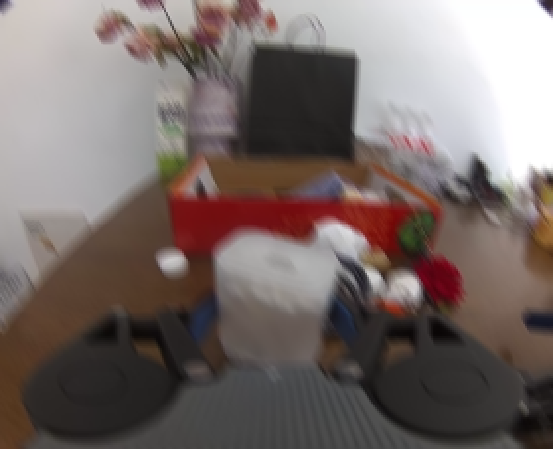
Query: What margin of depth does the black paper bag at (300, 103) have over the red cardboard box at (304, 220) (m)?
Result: about 0.279 m
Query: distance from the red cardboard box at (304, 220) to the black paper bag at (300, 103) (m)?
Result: about 0.399 m
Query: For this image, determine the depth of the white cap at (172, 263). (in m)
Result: about 0.245 m
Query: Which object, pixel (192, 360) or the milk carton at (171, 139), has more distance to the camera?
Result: the milk carton at (171, 139)
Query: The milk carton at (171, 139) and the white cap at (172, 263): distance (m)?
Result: about 0.438 m
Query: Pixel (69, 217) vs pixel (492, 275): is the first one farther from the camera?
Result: yep
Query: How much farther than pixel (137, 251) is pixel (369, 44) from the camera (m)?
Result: about 0.282 m
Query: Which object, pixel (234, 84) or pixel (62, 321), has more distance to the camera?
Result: pixel (234, 84)
